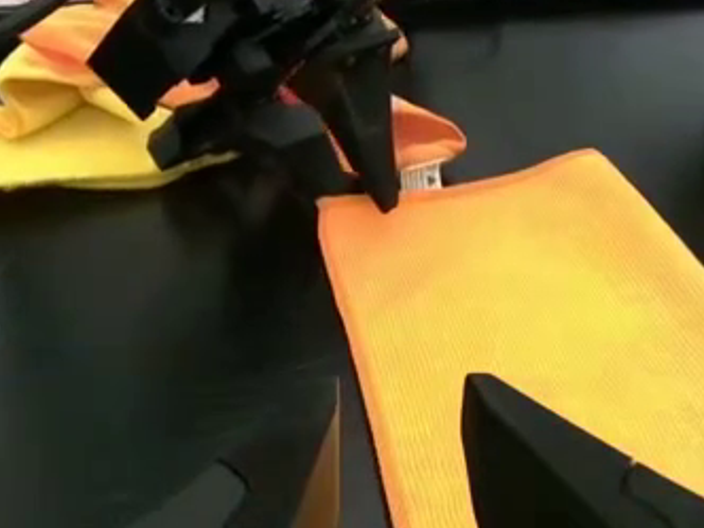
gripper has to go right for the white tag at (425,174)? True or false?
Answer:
true
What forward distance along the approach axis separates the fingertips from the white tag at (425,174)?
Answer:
approx. 10.2 in
